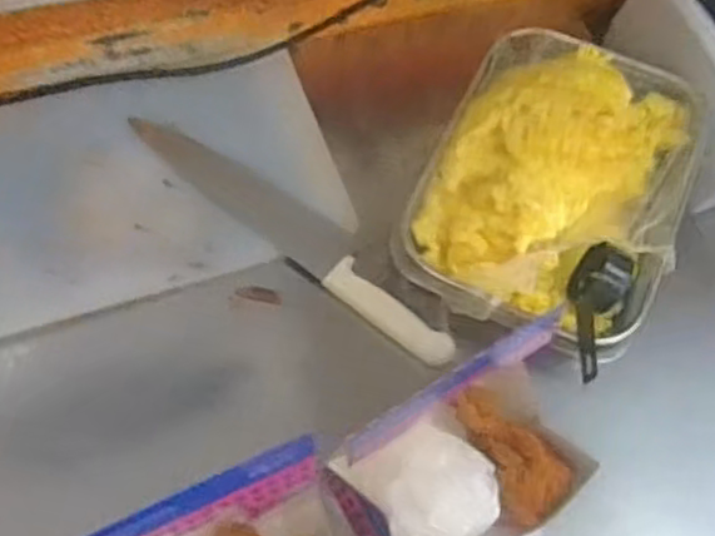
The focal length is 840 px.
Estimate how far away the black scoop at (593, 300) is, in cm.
66.9
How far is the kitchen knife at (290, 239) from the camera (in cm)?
75.0
